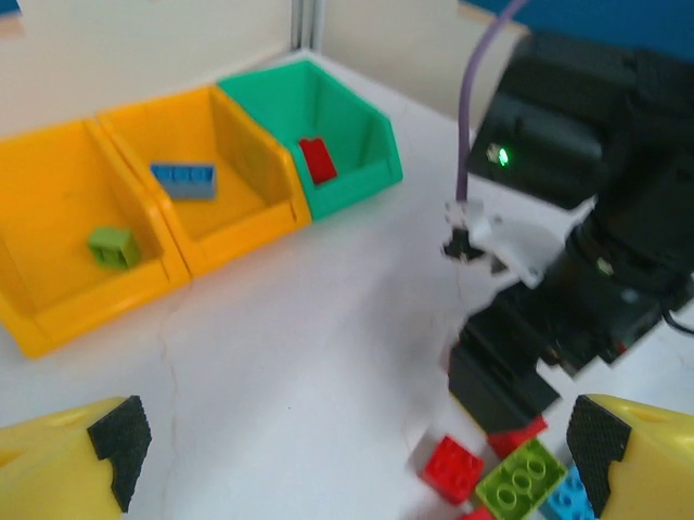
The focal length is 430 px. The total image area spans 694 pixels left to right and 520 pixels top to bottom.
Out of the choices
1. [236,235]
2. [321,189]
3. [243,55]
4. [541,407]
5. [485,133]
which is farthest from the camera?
[243,55]

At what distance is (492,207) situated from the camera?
19.33 inches

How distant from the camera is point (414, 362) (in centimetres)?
35.4

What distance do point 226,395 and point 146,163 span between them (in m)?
0.260

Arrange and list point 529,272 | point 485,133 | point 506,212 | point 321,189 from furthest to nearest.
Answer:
1. point 506,212
2. point 321,189
3. point 529,272
4. point 485,133

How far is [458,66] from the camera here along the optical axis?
598 mm

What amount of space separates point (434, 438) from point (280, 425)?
0.114 m

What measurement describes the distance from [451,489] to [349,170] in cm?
34.5

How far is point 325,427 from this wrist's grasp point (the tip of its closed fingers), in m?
0.235

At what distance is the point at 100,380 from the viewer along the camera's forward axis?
0.311 metres

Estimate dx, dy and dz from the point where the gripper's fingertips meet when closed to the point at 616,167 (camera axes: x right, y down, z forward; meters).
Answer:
(0.115, -0.075, 0.089)

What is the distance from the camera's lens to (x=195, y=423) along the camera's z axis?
301 mm

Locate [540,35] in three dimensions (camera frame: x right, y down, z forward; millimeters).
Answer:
(85, -99, 186)

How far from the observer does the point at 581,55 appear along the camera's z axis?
17.7 cm

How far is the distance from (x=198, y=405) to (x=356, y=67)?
0.585 m

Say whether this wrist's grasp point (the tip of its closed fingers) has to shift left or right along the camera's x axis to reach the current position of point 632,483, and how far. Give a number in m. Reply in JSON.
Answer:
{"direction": "right", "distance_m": 0.048}

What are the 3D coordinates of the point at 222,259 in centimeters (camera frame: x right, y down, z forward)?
(-10.4, 0.0, 35.7)

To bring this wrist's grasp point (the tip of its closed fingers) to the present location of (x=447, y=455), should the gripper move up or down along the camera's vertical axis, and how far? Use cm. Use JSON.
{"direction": "down", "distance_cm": 10.0}

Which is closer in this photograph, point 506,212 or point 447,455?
point 447,455

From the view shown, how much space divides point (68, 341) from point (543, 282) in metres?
0.323

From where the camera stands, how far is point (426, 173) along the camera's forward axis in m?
0.516

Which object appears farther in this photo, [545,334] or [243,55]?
[243,55]

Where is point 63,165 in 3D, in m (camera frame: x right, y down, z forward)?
(-0.257, -0.085, 0.382)

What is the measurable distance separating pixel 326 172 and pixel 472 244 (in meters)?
0.215

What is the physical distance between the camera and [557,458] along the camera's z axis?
0.319 meters

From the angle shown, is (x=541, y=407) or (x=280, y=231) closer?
(x=541, y=407)

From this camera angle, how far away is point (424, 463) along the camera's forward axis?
304 mm
